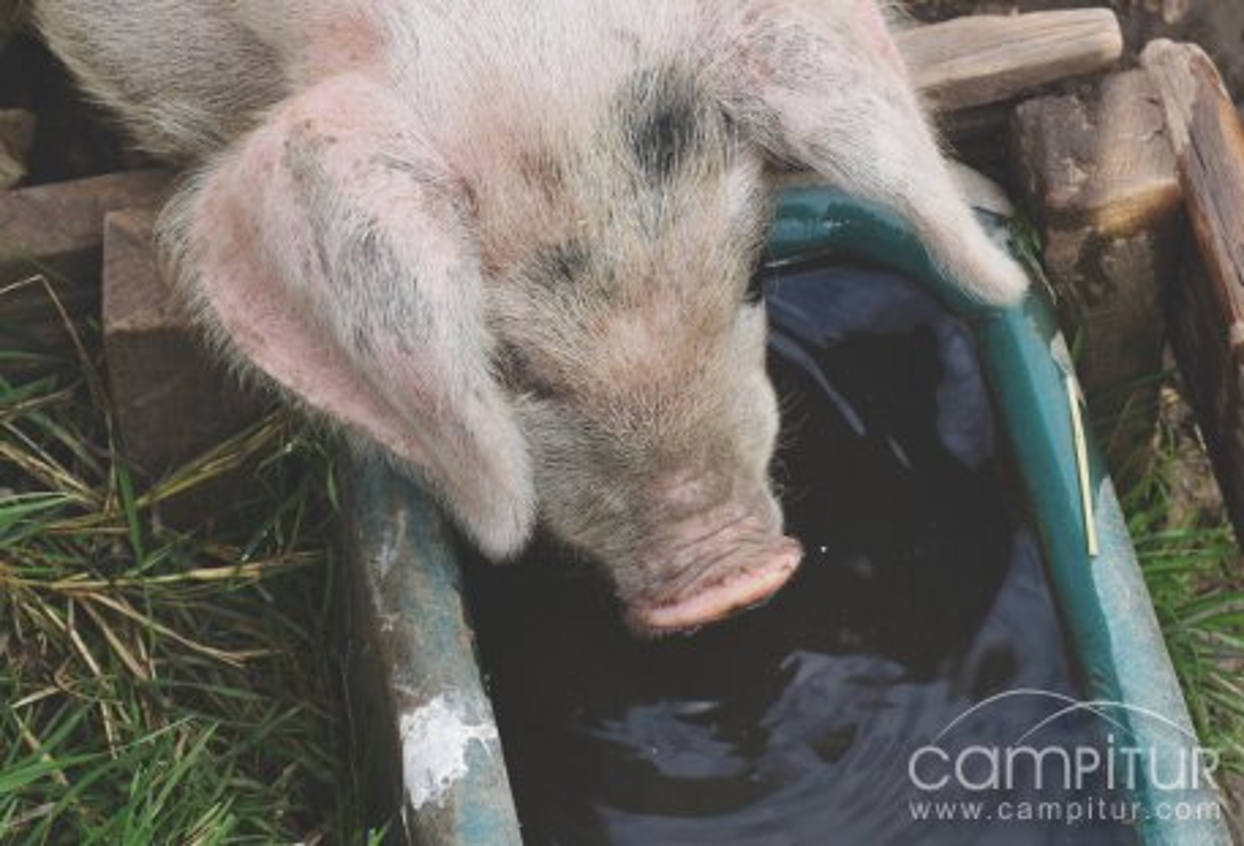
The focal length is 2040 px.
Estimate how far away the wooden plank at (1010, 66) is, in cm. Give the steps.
Endpoints: (910, 72), (1122, 31)
True size: about 32.3 cm
Apparent size = sqrt((1122 - 910)^2 + (72 - 31)^2) = 216 px
Depth = focal length * true size / apparent size = 2040 * 32.3 / 216 = 305.1 cm
